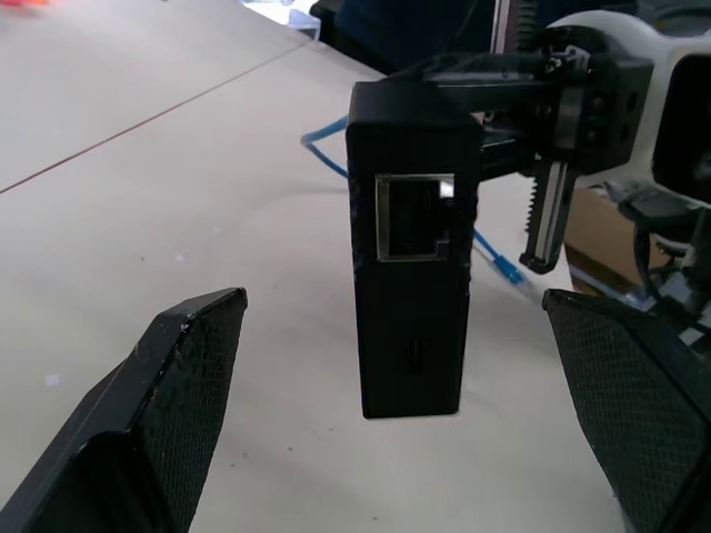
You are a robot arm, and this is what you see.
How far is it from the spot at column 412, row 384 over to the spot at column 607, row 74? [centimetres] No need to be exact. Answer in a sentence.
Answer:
The direct distance between the spot at column 412, row 384 and the spot at column 607, row 74 works out to 10 centimetres.
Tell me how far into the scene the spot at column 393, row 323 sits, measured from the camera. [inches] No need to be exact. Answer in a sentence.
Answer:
In this image, the depth of the spot at column 393, row 323 is roughly 4 inches.
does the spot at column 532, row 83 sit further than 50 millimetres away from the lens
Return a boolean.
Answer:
true
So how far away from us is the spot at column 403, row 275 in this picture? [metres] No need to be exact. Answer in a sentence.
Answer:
The estimated depth of the spot at column 403, row 275 from the camera is 0.09 metres.
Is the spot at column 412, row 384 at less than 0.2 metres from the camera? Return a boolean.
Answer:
true
